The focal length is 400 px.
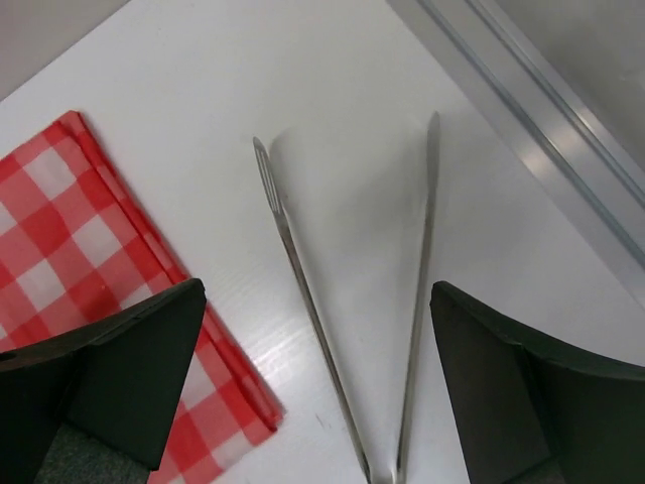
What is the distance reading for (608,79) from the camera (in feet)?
0.95

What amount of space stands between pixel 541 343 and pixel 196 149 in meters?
0.28

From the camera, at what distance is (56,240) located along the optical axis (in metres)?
0.30

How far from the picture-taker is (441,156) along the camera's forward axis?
0.29 metres

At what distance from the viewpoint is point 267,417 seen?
0.28 meters

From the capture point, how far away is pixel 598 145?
11.60 inches

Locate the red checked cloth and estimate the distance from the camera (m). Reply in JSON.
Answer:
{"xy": [60, 232], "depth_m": 0.298}

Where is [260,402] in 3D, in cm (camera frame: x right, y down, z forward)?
(-5.0, 11.6, 27.9)

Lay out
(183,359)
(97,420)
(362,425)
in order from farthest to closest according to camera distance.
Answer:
(362,425), (183,359), (97,420)

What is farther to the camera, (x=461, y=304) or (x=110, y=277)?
(x=110, y=277)

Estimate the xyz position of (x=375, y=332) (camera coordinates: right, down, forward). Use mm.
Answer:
(32, 67, 286)

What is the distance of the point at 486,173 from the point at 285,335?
0.19m

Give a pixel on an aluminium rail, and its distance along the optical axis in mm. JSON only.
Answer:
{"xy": [544, 111], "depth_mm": 299}

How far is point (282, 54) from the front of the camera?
0.998 ft

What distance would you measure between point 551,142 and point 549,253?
85mm

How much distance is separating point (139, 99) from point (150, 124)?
2.3 cm

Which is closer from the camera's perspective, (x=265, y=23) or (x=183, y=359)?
(x=183, y=359)

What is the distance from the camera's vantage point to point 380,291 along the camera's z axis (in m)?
0.29

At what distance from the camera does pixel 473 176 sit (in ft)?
0.95
